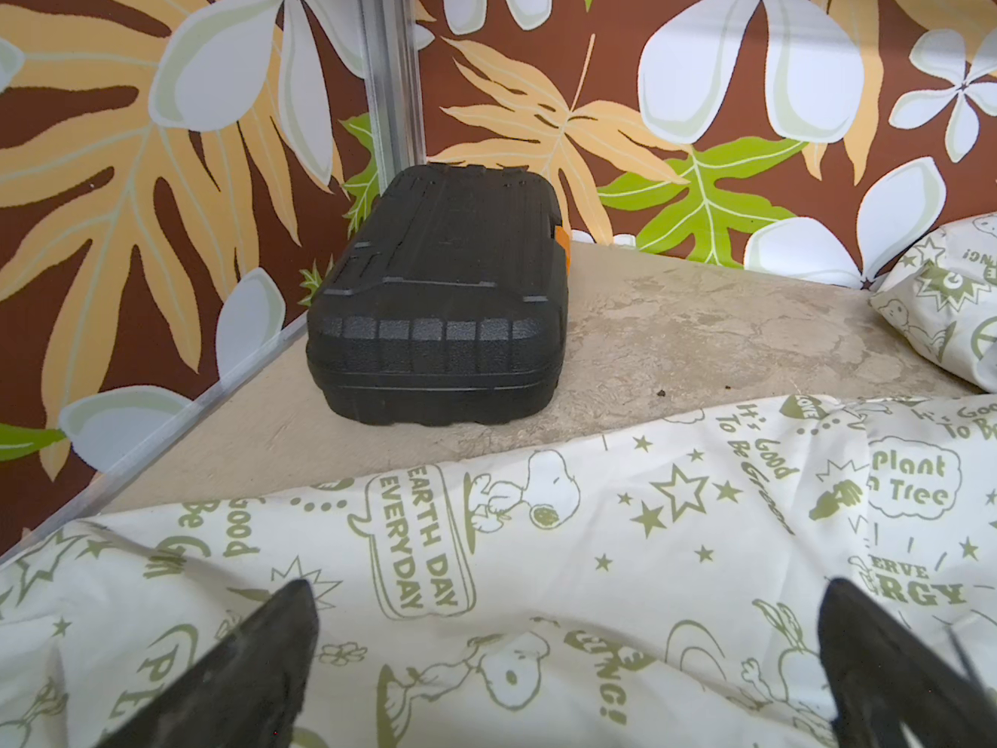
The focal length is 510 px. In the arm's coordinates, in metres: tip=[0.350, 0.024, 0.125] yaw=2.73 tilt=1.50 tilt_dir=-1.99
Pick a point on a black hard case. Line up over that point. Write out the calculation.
Black hard case: at (444, 314)
Where the gripper would land: below the picture
Error right in the picture: about -0.060 m
Error up in the picture: about 0.168 m
Picture right, in the arm's axes = (cos(yaw), sin(yaw)) = (cos(2.73), sin(2.73)) = (-0.916, 0.400)
Picture up, in the arm's axes = (-sin(yaw), cos(yaw)) = (-0.400, -0.916)
Move = error right * picture right + error up * picture up = -0.060 * (-0.916, 0.400) + 0.168 * (-0.400, -0.916) = (-0.012, -0.178) m
Target = tip + move = (0.350, 0.024) + (-0.012, -0.178) = (0.338, -0.154) m
Length of the move = sqrt((-0.012)^2 + (-0.178)^2) = 0.178 m
Lined up already (within 0.02 m)? 0.178 >= 0.02, so no
